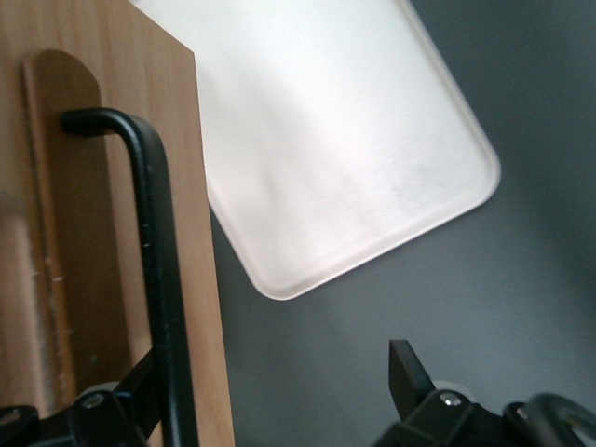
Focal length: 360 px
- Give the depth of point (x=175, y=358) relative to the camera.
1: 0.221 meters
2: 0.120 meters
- 2
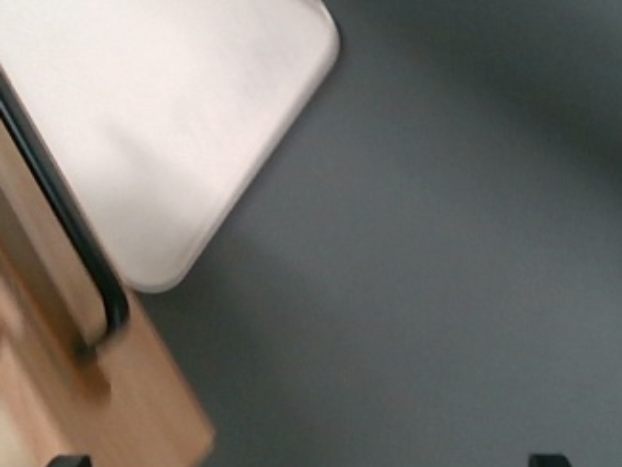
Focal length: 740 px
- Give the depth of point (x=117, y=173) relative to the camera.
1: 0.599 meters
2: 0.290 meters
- 1
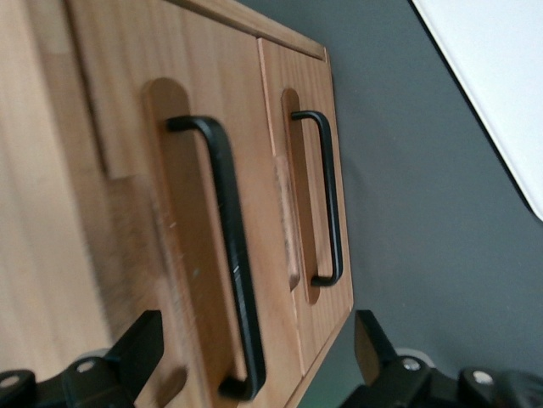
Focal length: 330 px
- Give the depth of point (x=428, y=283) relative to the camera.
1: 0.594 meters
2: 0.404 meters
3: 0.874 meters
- 2
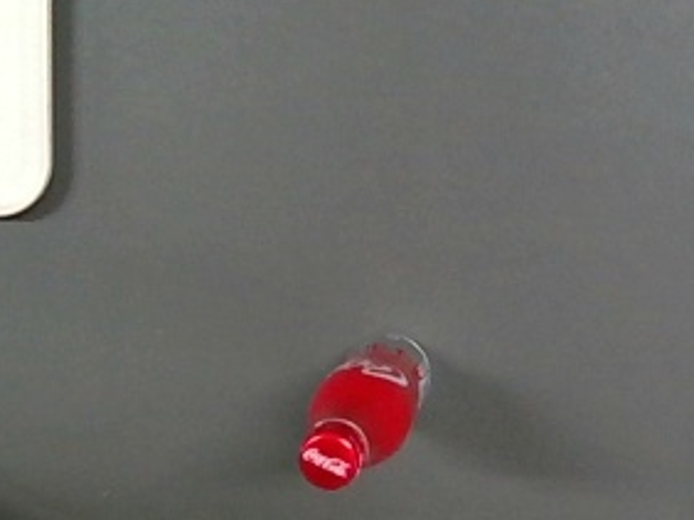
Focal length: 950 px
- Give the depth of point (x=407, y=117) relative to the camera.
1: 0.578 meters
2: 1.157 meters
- 1
